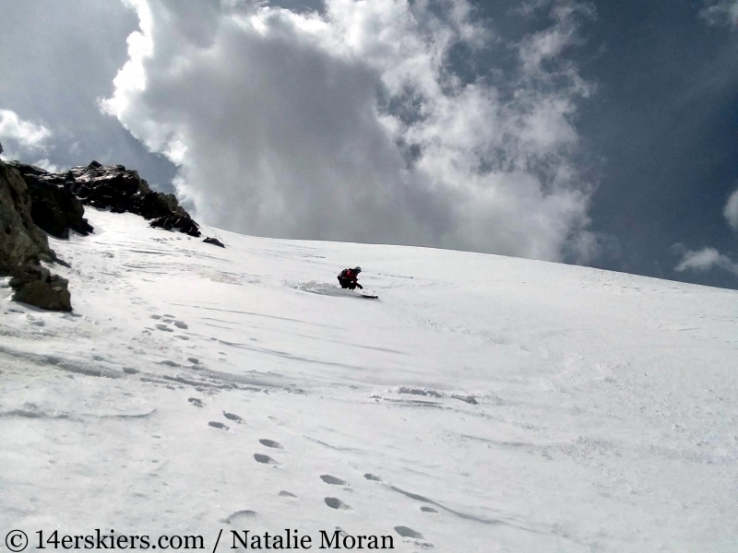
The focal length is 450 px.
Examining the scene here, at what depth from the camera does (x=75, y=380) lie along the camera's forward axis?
5.07 m

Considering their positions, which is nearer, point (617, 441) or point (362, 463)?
point (362, 463)

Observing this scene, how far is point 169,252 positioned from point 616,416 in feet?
55.1

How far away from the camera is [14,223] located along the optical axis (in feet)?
29.0

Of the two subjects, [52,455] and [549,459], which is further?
[549,459]

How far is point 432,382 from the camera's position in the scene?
8617mm

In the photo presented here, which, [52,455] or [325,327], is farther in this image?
[325,327]

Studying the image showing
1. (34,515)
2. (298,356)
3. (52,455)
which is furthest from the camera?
(298,356)

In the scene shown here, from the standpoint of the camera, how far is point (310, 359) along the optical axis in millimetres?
8328

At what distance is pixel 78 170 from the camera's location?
122 feet

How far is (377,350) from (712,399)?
7278 mm

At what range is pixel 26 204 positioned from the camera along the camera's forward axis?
14.7 metres

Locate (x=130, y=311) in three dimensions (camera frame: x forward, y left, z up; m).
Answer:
(8.55, 4.52, -0.67)

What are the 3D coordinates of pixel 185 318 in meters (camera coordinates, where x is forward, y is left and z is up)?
(9.02, 3.66, -0.84)

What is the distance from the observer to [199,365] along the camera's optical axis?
265 inches

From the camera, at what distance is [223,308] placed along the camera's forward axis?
35.1 ft

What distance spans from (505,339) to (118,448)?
10.7m

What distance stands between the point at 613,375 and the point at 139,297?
1103cm

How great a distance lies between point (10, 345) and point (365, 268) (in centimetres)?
2109

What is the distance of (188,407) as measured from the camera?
17.1 ft

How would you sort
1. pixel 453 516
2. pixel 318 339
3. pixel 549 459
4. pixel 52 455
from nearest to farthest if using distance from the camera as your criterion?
pixel 52 455, pixel 453 516, pixel 549 459, pixel 318 339

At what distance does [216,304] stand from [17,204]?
24.6 ft

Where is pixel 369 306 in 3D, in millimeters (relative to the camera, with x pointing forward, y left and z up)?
(14984, -15, -996)
